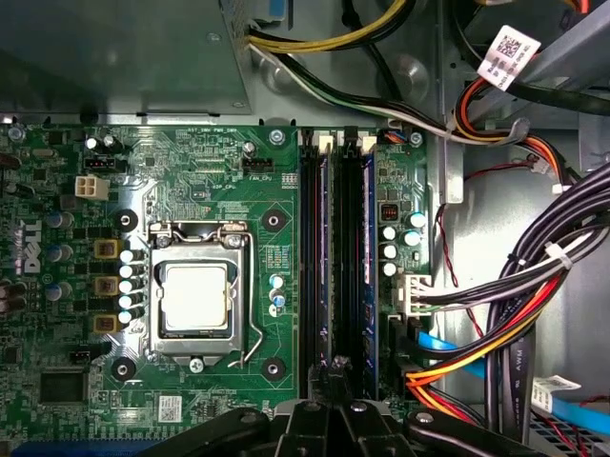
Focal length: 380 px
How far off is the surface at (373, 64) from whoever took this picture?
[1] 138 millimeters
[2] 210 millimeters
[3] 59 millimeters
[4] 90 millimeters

[2] 210 millimeters

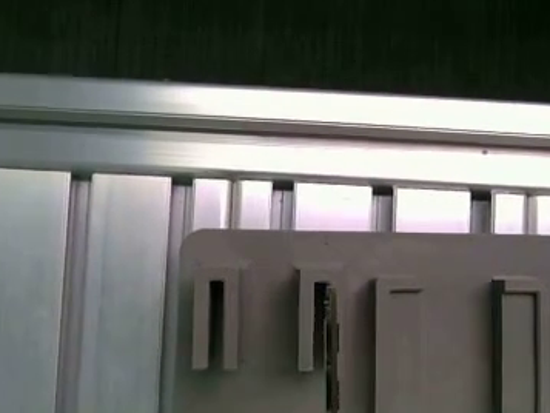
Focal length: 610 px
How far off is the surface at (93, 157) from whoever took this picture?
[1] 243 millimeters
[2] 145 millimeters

[1] 243 millimeters

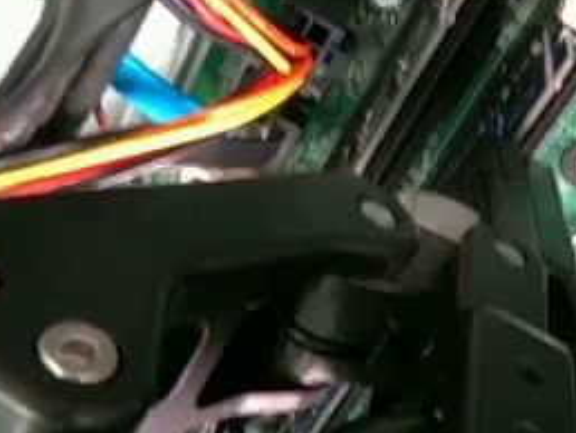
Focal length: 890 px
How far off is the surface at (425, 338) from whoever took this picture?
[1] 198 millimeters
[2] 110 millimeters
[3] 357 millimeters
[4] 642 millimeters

[2] 110 millimeters

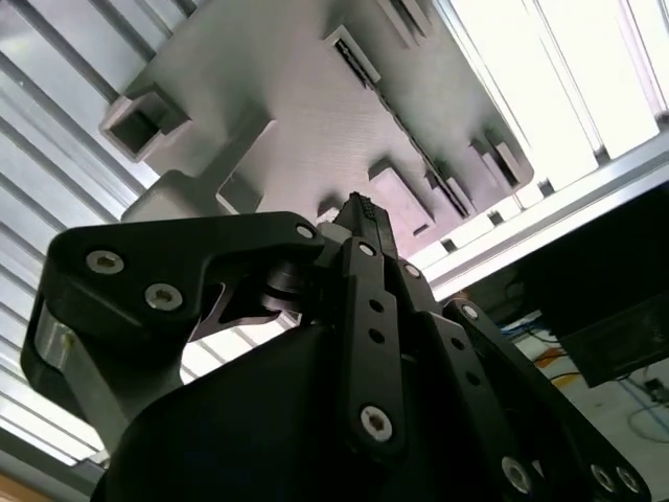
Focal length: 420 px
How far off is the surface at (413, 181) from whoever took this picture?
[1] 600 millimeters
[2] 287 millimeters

[2] 287 millimeters

